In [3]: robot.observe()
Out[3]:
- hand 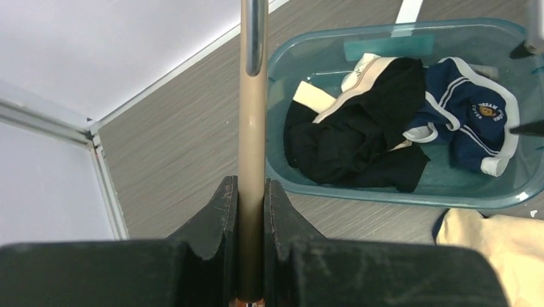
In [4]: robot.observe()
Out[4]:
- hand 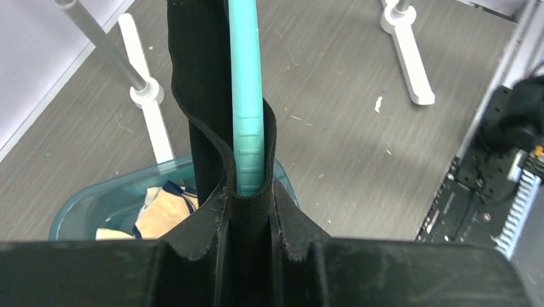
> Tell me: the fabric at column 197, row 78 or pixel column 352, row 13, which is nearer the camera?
The fabric at column 197, row 78 is nearer.
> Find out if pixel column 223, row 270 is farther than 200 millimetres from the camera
No
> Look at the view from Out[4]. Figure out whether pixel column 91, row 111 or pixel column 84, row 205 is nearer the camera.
Pixel column 84, row 205 is closer to the camera.
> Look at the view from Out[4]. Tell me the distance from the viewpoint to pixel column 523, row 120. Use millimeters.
Around 456 millimetres.
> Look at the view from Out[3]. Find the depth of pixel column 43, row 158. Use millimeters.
The camera is 586 millimetres from pixel column 43, row 158.
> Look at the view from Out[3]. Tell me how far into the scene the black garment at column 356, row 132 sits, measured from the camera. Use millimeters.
It's 423 millimetres away.
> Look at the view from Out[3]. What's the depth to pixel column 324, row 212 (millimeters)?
Estimated at 518 millimetres.
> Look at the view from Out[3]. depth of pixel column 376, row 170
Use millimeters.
Around 443 millimetres.
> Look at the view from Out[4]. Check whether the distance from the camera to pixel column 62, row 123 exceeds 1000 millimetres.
No
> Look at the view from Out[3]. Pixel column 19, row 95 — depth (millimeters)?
Depth: 552 millimetres.
